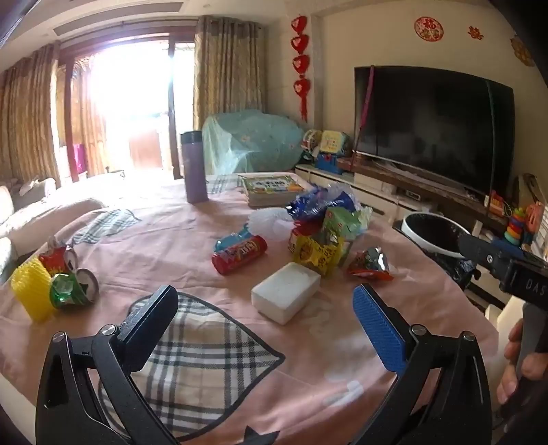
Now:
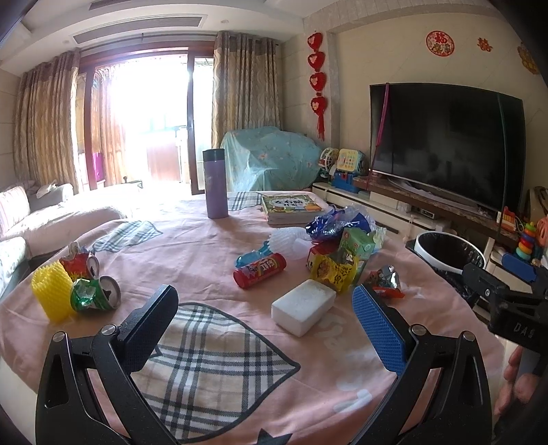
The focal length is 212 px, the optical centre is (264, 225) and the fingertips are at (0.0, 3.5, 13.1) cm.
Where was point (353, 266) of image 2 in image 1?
[338, 247]
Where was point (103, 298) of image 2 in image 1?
[80, 292]
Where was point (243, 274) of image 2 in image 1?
[221, 259]
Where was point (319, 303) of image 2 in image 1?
[303, 287]
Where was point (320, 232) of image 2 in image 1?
[302, 212]
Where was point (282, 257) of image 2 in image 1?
[262, 239]
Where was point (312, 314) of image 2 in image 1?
[296, 300]
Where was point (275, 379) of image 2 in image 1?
[258, 371]
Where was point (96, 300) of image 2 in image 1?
[73, 295]
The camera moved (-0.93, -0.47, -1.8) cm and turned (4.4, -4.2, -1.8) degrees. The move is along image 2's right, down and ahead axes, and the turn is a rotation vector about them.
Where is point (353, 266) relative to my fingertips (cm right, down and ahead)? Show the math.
In image 1: (338, 247)
Lens distortion: small
Without the rotation = (338, 247) rotated by (-4.4, 4.2, 1.8) degrees = (356, 267)
Shift in x = 356 − 353 = 3 px, too small to triangulate
Estimated depth ≈ 28.0 cm
Right of the camera ≈ 12.8 cm
Down from the camera ≈ 5.9 cm
Offset = (right, down, depth) − fingertips = (12.8, 5.9, 28.0) − (0.0, 3.5, 13.1) = (12.8, 2.4, 14.9) cm
Would the fingertips close on that exact spot? no
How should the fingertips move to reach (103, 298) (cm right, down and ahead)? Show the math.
In image 1: (80, 292)
Lens distortion: too large to triangulate
Estimated depth ≈ 22.4 cm
Right of the camera ≈ -23.1 cm
Down from the camera ≈ 10.5 cm
Offset = (right, down, depth) − fingertips = (-23.1, 10.5, 22.4) − (0.0, 3.5, 13.1) = (-23.1, 7.0, 9.3) cm
Would the fingertips close on that exact spot? no
